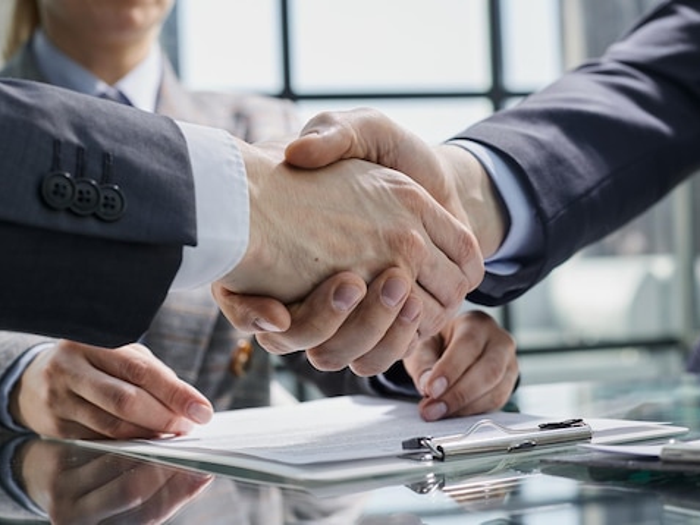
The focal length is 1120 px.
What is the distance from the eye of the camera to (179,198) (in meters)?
0.70

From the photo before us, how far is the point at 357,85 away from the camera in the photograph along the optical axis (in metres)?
3.66

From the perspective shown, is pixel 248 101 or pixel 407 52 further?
pixel 407 52

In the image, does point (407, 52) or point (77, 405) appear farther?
point (407, 52)

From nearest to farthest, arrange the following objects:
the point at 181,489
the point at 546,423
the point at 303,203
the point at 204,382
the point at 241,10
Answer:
the point at 181,489
the point at 546,423
the point at 303,203
the point at 204,382
the point at 241,10

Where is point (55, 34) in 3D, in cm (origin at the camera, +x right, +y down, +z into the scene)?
(-45, -35, 170)

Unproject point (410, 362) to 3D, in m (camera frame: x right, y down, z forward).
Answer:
(0.06, 0.10, 1.06)

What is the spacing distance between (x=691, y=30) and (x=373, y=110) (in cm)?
50

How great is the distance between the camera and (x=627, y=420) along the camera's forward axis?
85 centimetres

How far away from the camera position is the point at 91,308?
69 cm

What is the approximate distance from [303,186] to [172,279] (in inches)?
8.1

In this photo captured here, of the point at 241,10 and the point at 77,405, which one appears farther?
the point at 241,10

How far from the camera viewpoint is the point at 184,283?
0.76 metres

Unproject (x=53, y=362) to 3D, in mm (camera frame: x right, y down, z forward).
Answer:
(-247, 84, 933)

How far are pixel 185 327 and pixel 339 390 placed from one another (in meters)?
0.32

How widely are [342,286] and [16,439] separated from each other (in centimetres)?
29

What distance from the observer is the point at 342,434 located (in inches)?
31.0

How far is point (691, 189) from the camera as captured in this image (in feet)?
13.9

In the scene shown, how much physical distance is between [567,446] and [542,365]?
10.9ft

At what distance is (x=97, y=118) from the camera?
27.3 inches

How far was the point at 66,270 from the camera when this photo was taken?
0.67 metres

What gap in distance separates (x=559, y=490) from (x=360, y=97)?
317cm

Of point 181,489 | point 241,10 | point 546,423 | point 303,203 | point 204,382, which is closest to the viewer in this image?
point 181,489
